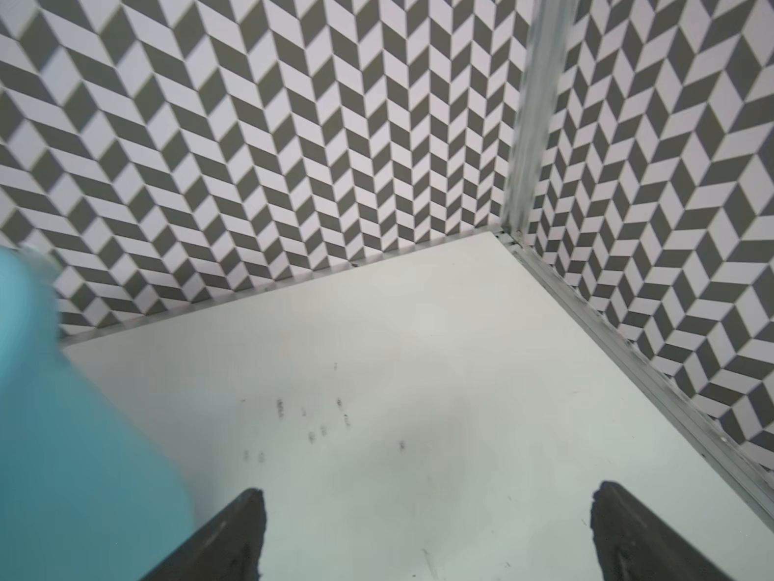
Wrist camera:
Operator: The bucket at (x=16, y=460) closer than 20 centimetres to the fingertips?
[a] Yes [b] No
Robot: a
